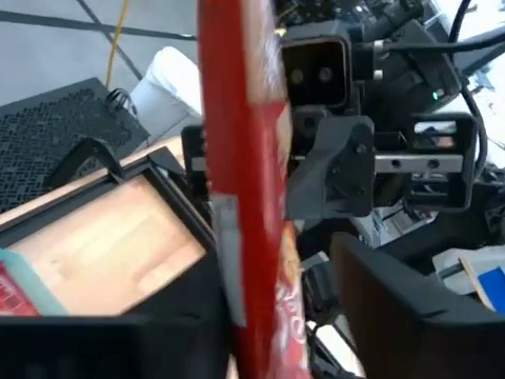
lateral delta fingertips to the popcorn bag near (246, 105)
Probably 1.2 centimeters to the left.

